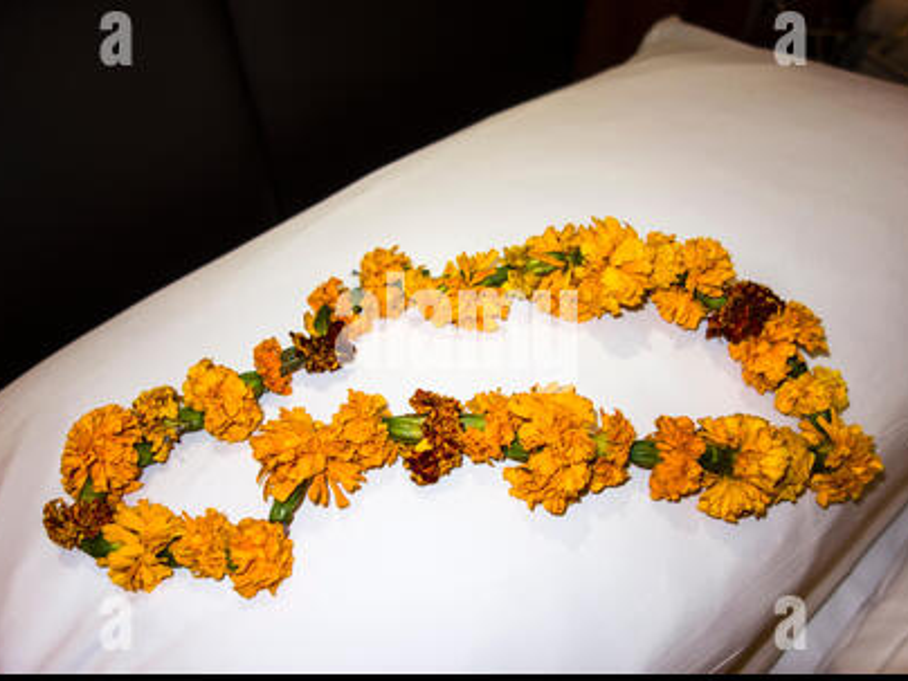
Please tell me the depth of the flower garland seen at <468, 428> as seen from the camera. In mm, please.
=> 398 millimeters
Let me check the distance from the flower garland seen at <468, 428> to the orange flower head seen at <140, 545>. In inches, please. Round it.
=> 7 inches
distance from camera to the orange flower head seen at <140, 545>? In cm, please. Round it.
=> 37 centimeters
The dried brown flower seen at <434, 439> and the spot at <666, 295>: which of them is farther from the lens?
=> the spot at <666, 295>
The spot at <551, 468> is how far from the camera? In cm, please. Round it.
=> 37 centimeters
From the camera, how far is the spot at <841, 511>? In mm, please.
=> 419 millimeters
